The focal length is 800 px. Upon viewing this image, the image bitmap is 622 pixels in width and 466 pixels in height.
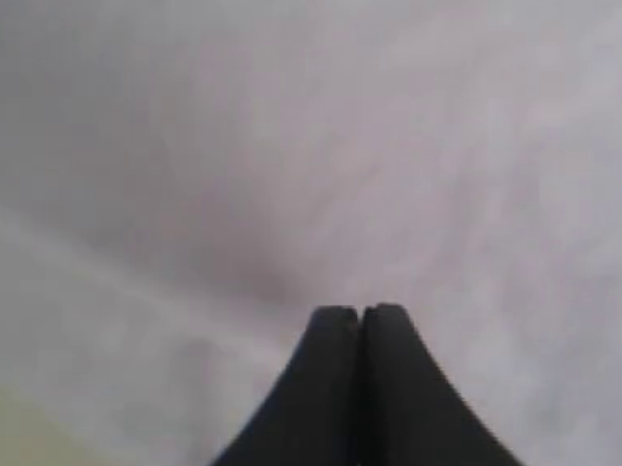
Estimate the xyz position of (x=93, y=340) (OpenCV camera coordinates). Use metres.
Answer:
(-0.043, 0.021, 0.165)

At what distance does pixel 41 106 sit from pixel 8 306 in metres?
0.04

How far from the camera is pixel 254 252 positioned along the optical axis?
155 millimetres

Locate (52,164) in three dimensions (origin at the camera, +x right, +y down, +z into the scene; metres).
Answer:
(-0.052, -0.014, 0.165)

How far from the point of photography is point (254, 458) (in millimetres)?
80

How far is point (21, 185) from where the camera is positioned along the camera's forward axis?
0.547 ft

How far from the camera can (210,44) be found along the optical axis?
0.15m

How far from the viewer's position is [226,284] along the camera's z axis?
0.16 metres

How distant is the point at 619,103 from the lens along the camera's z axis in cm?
14.2

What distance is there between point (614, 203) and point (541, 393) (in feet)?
0.13

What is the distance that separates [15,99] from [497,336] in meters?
0.11

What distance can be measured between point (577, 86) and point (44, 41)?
0.10m

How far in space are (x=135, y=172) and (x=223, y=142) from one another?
20 millimetres

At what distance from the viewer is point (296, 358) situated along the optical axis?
0.331 feet

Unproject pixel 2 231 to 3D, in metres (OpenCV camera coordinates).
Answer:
(-0.062, -0.001, 0.168)

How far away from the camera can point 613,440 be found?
0.15 m

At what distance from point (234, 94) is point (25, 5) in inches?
1.82

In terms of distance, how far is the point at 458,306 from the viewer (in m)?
0.16
